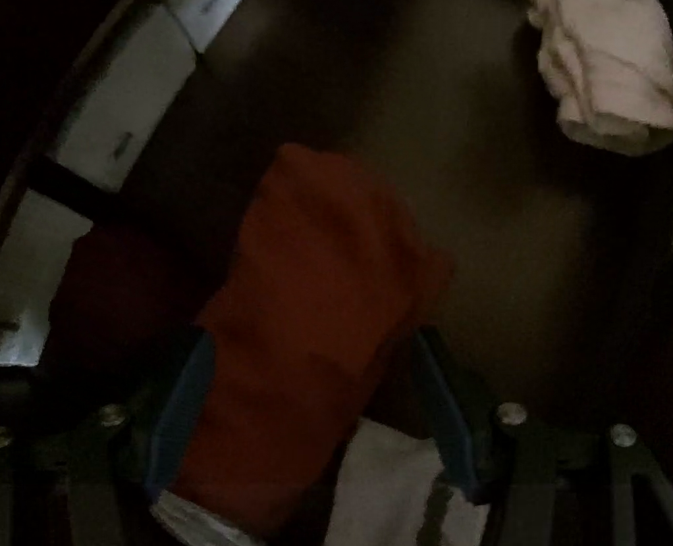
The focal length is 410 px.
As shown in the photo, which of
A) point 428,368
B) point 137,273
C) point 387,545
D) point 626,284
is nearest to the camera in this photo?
point 428,368

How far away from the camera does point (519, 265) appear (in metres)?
0.165

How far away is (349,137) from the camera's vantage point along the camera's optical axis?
18.6 cm

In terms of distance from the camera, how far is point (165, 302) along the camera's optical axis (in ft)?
0.599

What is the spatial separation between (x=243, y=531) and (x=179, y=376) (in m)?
0.090

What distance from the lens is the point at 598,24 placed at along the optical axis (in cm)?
11.9

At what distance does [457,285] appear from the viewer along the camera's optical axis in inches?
6.60

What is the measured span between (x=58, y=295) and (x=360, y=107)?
196 mm

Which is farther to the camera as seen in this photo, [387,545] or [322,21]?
[322,21]

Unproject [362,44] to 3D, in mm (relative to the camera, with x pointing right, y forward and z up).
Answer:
(16, 194, 124)

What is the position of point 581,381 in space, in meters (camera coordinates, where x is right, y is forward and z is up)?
(0.108, 0.151, -0.050)

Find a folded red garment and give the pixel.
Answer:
(322, 283)

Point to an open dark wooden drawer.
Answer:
(461,152)

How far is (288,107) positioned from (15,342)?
0.662ft

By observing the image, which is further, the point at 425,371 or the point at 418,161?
the point at 418,161

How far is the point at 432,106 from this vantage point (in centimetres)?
18.4

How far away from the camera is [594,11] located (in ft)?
0.391

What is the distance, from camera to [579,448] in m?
0.069

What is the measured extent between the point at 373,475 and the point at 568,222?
0.138 meters
